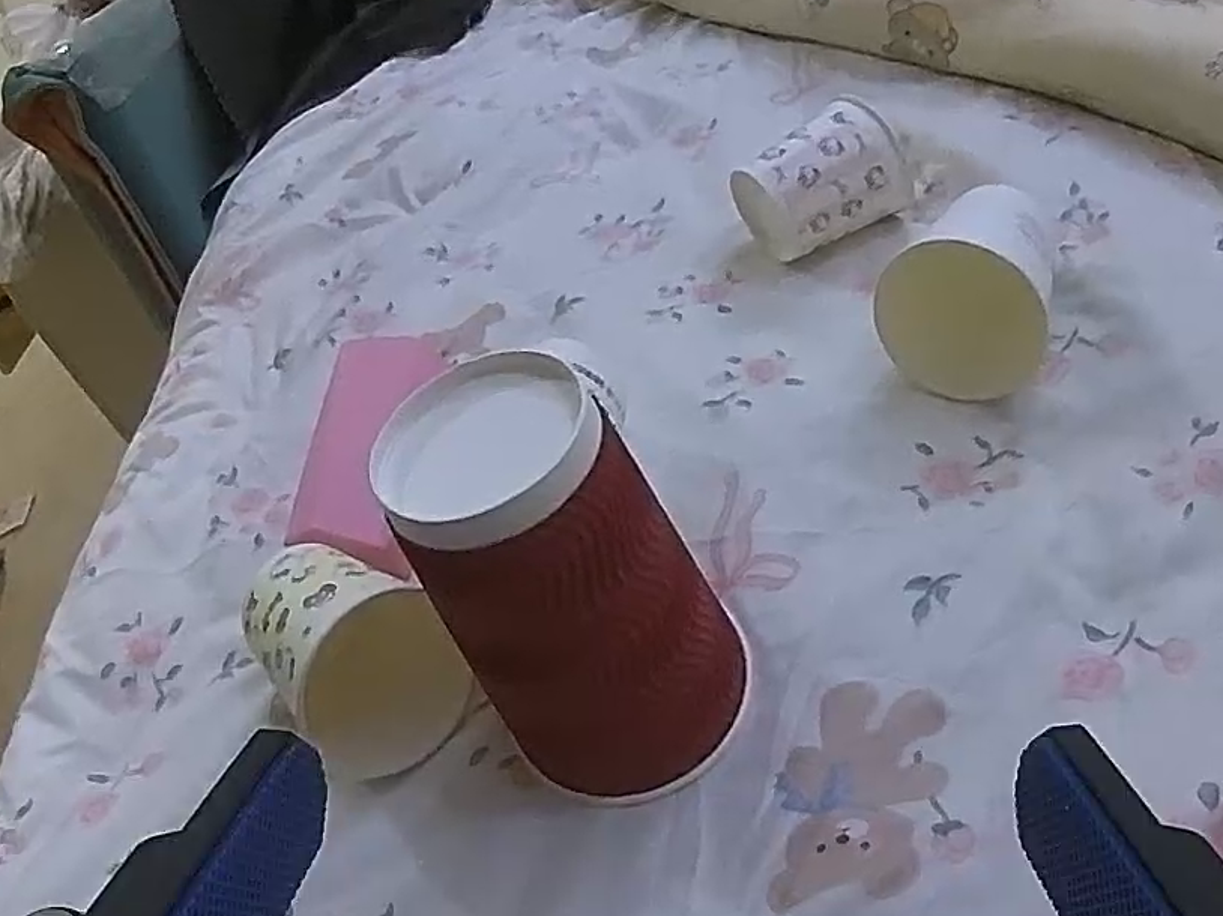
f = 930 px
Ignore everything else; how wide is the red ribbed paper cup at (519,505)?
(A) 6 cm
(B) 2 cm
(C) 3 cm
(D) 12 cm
(A)
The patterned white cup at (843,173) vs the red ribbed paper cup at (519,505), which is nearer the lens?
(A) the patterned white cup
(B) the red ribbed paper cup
(B)
